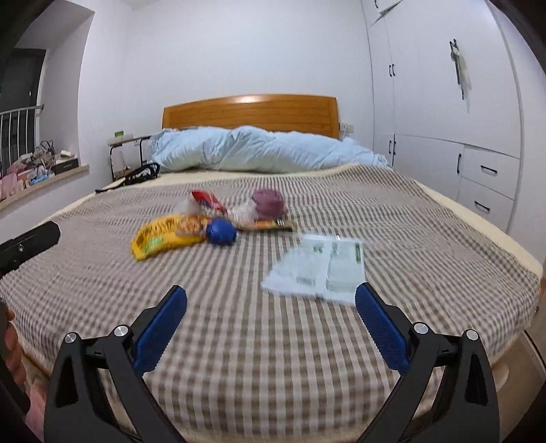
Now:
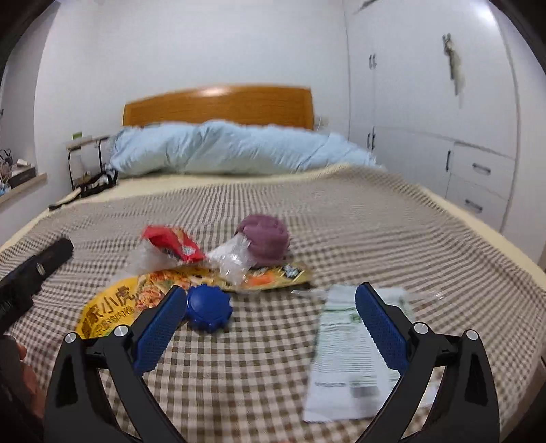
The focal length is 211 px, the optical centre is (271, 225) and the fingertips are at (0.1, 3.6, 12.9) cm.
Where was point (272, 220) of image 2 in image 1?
[273, 191]
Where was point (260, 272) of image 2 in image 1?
[260, 221]
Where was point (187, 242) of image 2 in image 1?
[215, 201]
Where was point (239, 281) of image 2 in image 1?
[245, 223]
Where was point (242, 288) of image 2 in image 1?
[246, 227]
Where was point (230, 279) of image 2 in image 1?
[239, 222]
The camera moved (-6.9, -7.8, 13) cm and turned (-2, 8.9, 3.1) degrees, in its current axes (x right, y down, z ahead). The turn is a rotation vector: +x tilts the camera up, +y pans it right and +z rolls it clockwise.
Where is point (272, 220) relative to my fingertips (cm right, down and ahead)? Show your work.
Match in image 1: (273, 191)
Lens distortion: small
Without the rotation = (273, 191) rotated by (2, -8.9, -3.1) degrees = (238, 184)
Disparity in y = 184 - 220 = -36 px
Pixels from centre = 184 - 225 = -41 px
Depth = (focal length * move down - pixels from centre * move ahead) / disparity = (211 * (-7.8) - (-41) * 13) / (-36) = (-1645.8 - (-533)) / (-36) = -1112.8 / (-36) = 30.9 cm
Right of the camera = (x - centre x) * depth / focal length = (272 - 271) * 30.9 / 211 = 0.1 cm
Down from the camera = (y - centre y) * depth / focal length = (220 - 225) * 30.9 / 211 = -0.7 cm
Offset = (right, down, depth) - fingertips = (0.1, -0.7, 30.9) - (0.1, 3.6, 12.9) = (0.0, -4.3, 18.0) cm
Is that point where the fingertips would close? no
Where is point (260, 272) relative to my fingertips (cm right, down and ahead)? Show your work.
Match in image 1: (260, 221)
Lens distortion: small
Without the rotation = (260, 221) rotated by (2, -8.9, -3.1) degrees = (226, 215)
Disparity in y = 215 - 272 = -57 px
Pixels from centre = 215 - 225 = -10 px
Depth = (focal length * move down - pixels from centre * move ahead) / disparity = (211 * (-7.8) - (-10) * 13) / (-57) = (-1645.8 - (-130)) / (-57) = -1515.8 / (-57) = 26.6 cm
Right of the camera = (x - centre x) * depth / focal length = (260 - 271) * 26.6 / 211 = -1.4 cm
Down from the camera = (y - centre y) * depth / focal length = (272 - 225) * 26.6 / 211 = 5.9 cm
Offset = (right, down, depth) - fingertips = (-1.4, 5.9, 26.6) - (0.1, 3.6, 12.9) = (-1.5, 2.3, 13.7) cm
Is that point where the fingertips would close? no
